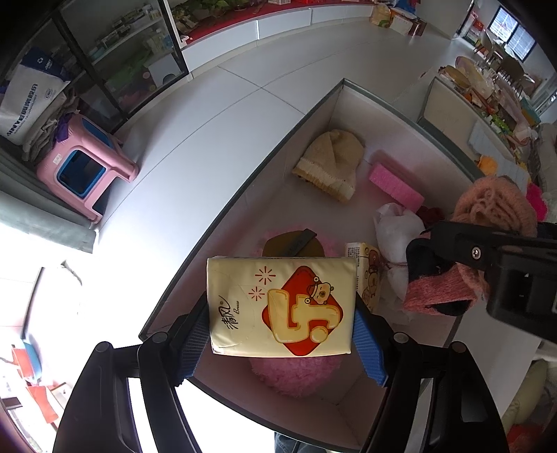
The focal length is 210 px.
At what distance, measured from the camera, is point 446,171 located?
169 millimetres

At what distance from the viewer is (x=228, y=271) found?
3.74 inches

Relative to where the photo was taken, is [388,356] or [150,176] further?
[150,176]

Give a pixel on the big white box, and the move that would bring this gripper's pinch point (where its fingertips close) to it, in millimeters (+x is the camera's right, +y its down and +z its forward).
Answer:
(265,174), offset (-11, -81, 20)

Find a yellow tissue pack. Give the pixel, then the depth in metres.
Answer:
(280,307), 0.094 metres

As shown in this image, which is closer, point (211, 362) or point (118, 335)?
point (211, 362)

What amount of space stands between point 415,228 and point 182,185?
86.5 cm

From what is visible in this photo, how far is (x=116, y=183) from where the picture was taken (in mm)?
826

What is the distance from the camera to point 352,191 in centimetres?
20.6

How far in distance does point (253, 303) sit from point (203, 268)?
0.071 m

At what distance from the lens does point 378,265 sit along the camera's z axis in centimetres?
18.9

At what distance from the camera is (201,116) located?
90.1cm

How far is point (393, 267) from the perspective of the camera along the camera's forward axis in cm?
17.7

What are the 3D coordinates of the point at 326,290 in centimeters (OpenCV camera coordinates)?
(2.1, 2.3, 9.4)

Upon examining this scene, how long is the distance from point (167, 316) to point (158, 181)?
891 millimetres

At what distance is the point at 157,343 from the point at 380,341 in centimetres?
8.7

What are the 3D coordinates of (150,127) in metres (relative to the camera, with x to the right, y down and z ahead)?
(-0.707, -0.602, 0.895)

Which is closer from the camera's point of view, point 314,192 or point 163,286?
point 314,192

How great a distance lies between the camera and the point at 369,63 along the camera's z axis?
1036 millimetres

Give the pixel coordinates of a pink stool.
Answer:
(84, 167)
